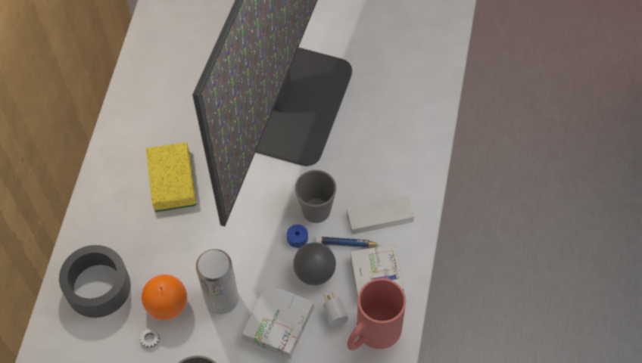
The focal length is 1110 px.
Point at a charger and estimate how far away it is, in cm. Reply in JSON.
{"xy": [335, 311], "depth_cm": 168.2}
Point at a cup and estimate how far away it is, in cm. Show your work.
Location: (316, 194)
Opposite edges: (307, 220), (320, 170)
Span in the image = √((320 − 307)² + (220 − 170)²) = 52 px
Actual span ≈ 8.4 cm
Depth = focal length × actual span / span in the image = 1110 × 8.4 / 52 = 179.3 cm
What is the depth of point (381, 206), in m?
1.783
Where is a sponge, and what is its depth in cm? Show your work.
Location: (170, 177)
Opposite edges: (166, 145), (174, 209)
Span in the image = √((174 − 166)² + (209 − 145)²) = 64 px
Actual span ≈ 11.0 cm
Depth = focal length × actual span / span in the image = 1110 × 11.0 / 64 = 190.8 cm
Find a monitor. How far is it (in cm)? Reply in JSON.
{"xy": [253, 91], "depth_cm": 161.8}
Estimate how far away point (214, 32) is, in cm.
197.2
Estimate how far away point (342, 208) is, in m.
1.805
